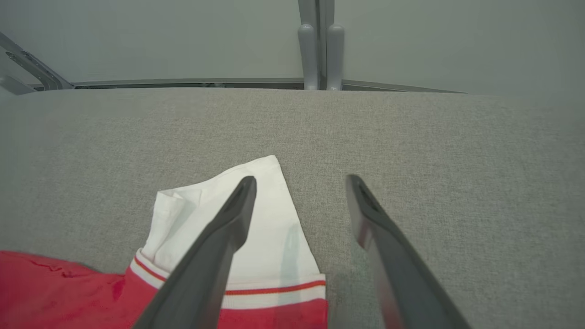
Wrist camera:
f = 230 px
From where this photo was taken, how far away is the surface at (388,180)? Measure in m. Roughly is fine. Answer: 0.21 metres
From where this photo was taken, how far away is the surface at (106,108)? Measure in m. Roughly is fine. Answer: 0.31 metres
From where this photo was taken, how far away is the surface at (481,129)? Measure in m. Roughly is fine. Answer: 0.22 metres
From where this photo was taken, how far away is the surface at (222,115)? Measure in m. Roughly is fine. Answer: 0.27 metres
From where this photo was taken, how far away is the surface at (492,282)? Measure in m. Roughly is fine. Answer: 0.16 metres
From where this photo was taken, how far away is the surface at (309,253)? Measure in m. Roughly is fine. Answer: 0.18 metres
